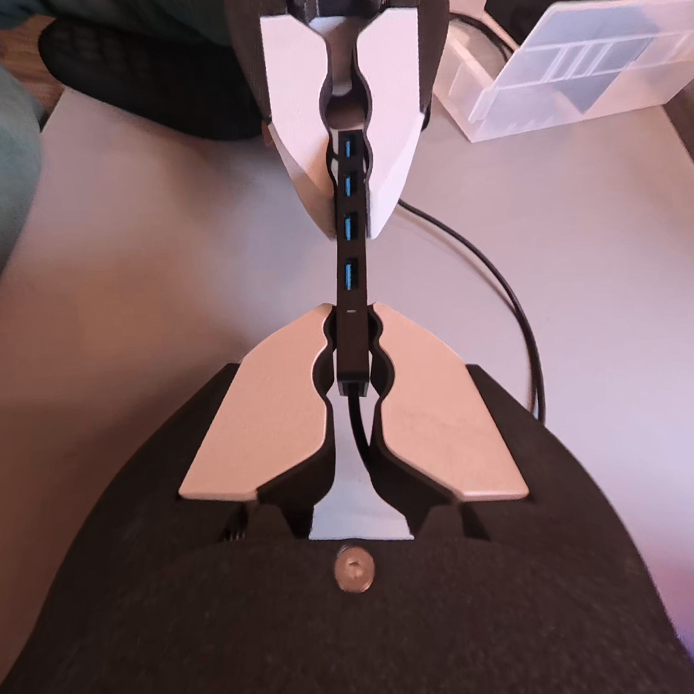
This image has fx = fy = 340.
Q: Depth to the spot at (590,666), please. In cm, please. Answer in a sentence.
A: The z-distance from the camera to the spot at (590,666) is 4.3 cm.
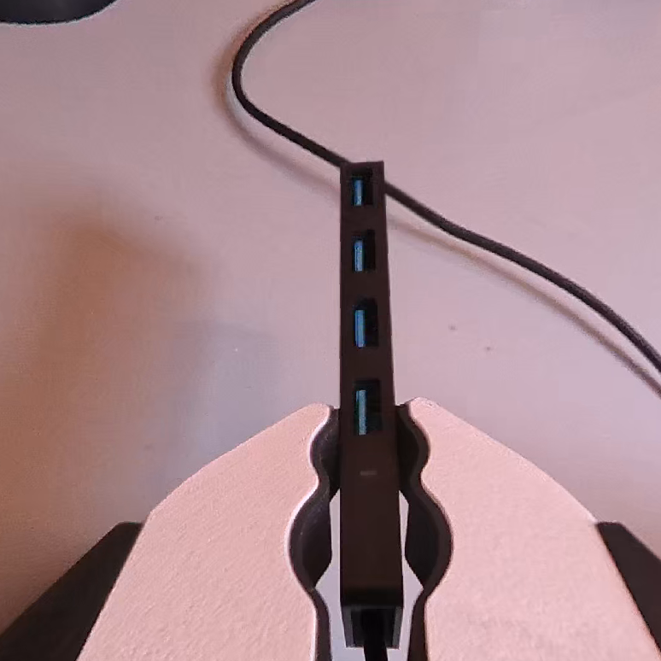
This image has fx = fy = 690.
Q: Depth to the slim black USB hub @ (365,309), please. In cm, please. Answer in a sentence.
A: The z-distance from the camera to the slim black USB hub @ (365,309) is 14.8 cm.
